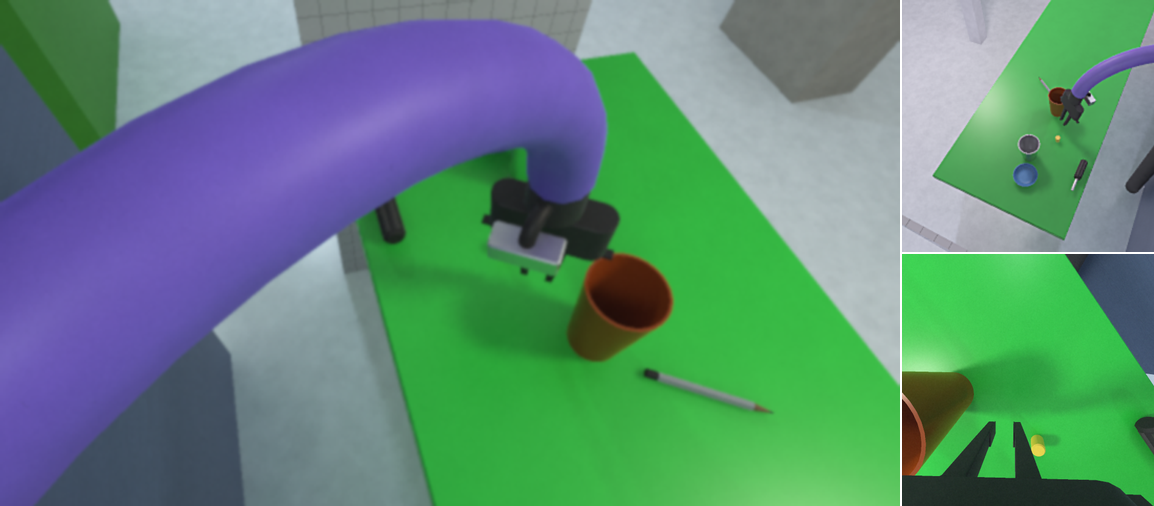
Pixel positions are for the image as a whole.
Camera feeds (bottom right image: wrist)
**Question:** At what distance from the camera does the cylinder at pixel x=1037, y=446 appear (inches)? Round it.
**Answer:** 7 inches

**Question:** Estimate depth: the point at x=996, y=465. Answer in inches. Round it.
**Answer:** 8 inches

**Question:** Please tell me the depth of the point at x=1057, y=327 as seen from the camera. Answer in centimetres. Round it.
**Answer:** 17 centimetres

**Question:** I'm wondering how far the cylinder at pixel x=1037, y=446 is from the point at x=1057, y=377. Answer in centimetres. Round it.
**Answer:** 9 centimetres

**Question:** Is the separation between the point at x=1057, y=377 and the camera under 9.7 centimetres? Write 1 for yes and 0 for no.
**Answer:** 0

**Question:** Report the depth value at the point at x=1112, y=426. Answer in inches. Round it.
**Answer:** 7 inches

